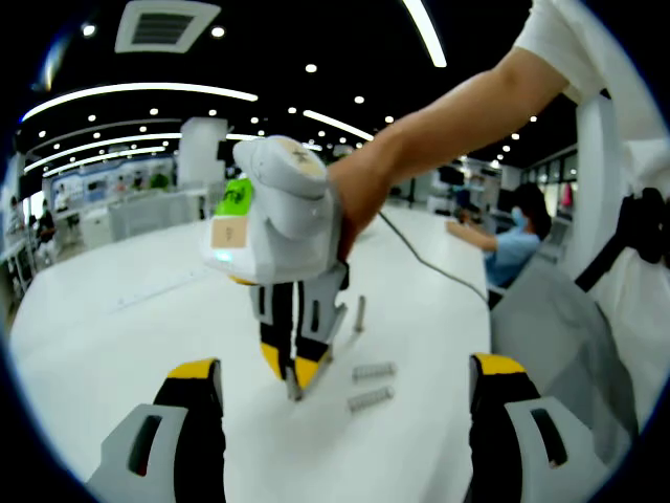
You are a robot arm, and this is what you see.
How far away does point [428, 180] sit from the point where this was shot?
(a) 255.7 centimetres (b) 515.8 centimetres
b

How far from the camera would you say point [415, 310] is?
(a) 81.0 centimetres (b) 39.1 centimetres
b

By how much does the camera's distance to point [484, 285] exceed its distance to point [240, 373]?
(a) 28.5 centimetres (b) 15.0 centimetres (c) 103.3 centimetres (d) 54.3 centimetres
a

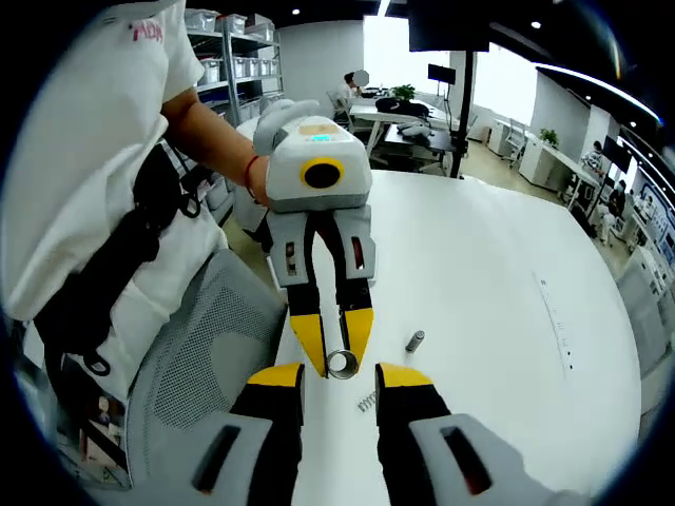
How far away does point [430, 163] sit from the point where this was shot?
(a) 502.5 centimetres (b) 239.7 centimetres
b

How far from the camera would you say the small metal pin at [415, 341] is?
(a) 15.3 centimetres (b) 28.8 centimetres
b

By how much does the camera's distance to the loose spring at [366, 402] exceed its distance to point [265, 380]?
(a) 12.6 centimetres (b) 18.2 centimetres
b

